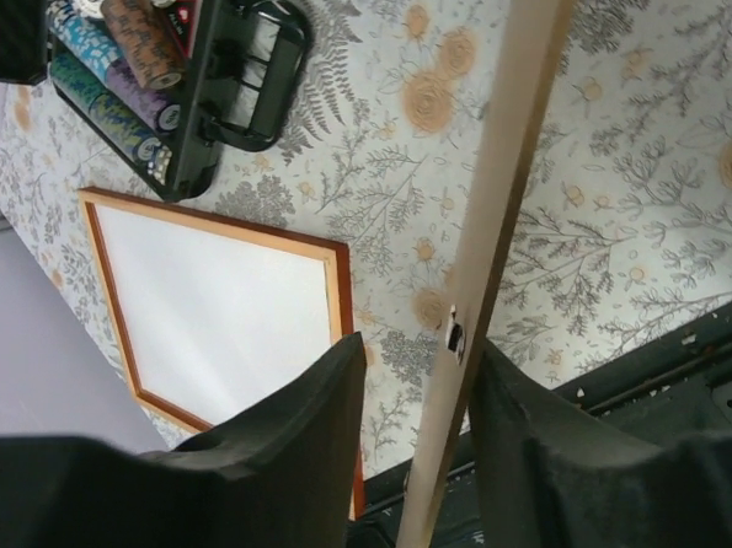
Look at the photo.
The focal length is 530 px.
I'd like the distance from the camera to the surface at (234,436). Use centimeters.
8.0 cm or so.

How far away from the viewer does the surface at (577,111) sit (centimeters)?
33.2 cm.

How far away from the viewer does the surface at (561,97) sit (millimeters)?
About 335 mm.

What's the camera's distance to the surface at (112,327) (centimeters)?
The camera is 80.7 cm from the surface at (112,327).

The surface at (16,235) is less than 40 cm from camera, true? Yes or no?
No.

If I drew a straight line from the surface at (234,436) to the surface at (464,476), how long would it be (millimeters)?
About 471 mm apart.

